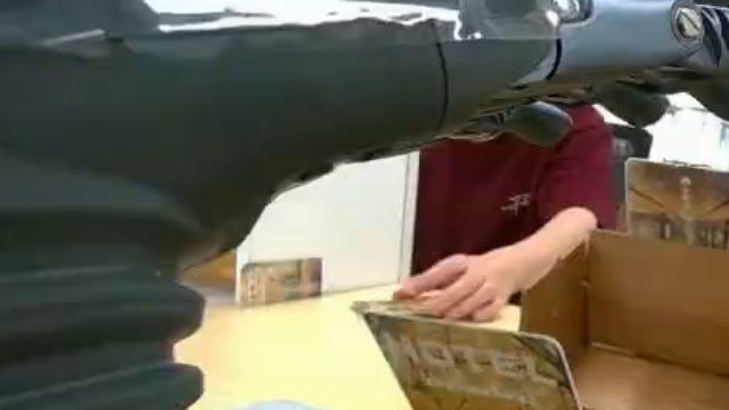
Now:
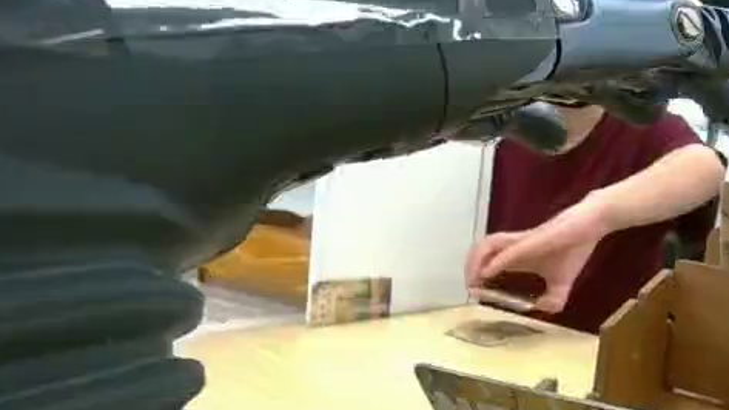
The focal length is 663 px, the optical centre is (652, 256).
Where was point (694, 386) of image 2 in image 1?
[608, 339]
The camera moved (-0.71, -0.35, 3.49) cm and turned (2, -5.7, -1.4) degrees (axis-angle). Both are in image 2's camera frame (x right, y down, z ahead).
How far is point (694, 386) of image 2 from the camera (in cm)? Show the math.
In image 1: (608, 339)
Lens distortion: small
Without the rotation = (608, 339) rotated by (-2, 5.7, 1.4) degrees = (672, 362)
Shift in y = 362 - 386 = -24 px
Pixels from centre = 362 - 256 = 106 px
Depth = (focal length * move down - pixels from centre * move ahead) / shift = (663 * (-0.35) - 106 * 3.49) / (-24) = (-232.05 - 369.94) / (-24) = -601.99 / (-24) = 25.1 cm
